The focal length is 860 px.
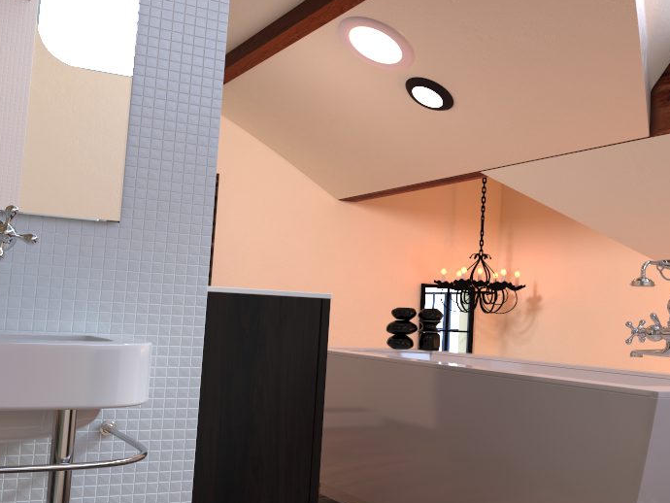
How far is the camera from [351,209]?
566 cm

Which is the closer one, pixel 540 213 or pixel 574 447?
pixel 574 447

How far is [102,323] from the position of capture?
1.45m

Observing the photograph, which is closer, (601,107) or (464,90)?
(601,107)

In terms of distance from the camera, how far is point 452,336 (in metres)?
5.98

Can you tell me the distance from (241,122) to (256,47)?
3.93ft

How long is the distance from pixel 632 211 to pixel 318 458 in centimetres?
224

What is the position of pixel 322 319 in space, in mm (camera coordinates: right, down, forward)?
(-27, 153, 1918)

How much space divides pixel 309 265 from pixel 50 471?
4.42 m

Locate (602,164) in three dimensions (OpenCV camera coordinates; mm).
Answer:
(1129, -367, 3603)

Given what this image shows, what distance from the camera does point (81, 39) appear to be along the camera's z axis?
1.45 metres

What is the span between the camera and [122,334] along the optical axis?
4.81ft

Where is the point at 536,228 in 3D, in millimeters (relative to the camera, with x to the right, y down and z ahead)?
(1384, -156, 5872)

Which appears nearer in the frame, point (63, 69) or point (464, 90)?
point (63, 69)

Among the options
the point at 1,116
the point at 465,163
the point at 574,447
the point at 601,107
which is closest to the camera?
the point at 1,116

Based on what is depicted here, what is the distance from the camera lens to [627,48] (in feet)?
9.72

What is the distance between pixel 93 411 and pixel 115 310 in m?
0.31

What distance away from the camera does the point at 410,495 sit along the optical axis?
3034 millimetres

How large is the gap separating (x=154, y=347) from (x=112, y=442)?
0.56 feet

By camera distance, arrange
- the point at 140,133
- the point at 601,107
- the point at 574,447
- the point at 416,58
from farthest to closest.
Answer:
the point at 416,58 → the point at 601,107 → the point at 574,447 → the point at 140,133

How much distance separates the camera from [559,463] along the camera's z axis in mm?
2360

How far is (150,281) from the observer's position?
149cm

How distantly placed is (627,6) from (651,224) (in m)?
1.11
